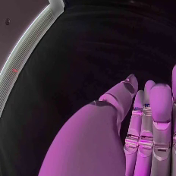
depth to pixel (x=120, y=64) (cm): 64.8
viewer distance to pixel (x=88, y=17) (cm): 105.7
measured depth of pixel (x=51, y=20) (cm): 150.4
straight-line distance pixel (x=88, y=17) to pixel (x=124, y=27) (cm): 45.5
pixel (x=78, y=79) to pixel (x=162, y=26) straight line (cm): 72.7
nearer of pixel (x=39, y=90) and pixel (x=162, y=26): pixel (x=162, y=26)
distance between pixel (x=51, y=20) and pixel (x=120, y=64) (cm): 135.7
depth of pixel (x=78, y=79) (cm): 74.6
